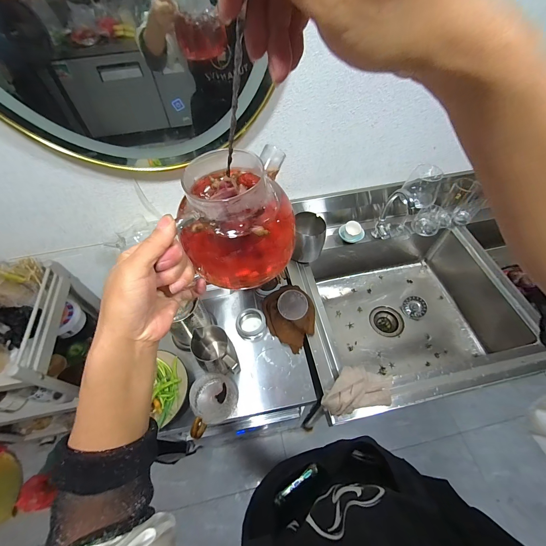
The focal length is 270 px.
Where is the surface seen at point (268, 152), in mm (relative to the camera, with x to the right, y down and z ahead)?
(-6, -141, 316)

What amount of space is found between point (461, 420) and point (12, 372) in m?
1.571

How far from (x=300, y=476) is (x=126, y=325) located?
37.0cm

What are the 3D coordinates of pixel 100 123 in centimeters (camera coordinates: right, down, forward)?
(-132.9, -115.1, 208.1)

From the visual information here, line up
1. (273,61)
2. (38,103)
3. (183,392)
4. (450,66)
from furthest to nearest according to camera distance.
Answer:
(38,103) → (183,392) → (273,61) → (450,66)

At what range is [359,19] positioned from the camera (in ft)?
0.350

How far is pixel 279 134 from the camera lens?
25.63 inches

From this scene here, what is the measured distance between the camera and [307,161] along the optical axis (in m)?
0.732

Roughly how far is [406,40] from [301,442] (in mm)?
1359

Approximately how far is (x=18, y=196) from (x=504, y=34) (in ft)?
2.834

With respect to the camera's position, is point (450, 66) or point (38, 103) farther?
point (38, 103)

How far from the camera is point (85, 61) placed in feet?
6.017

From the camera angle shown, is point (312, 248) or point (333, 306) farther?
point (333, 306)

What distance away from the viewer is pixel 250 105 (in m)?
0.557

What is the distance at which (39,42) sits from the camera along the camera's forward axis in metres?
1.652

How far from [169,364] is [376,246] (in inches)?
31.56

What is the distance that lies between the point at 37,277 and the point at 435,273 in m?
1.290

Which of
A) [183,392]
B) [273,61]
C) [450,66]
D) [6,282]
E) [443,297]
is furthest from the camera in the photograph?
[443,297]

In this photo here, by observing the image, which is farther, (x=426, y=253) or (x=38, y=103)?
(x=38, y=103)

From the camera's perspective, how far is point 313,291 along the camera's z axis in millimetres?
767

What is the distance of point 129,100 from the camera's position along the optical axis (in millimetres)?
2118

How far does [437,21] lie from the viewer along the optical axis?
0.107m

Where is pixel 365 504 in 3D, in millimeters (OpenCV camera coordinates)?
(86, 215, 251)
